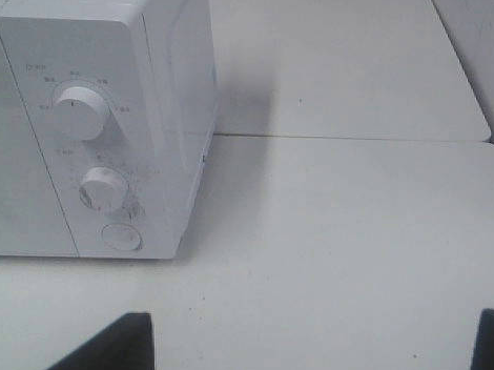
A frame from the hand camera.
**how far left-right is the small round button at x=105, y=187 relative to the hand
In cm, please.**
left 16.6

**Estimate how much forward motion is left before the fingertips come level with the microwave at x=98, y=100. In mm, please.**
301

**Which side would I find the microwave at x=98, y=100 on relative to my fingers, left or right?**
left

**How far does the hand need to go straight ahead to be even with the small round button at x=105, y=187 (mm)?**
316

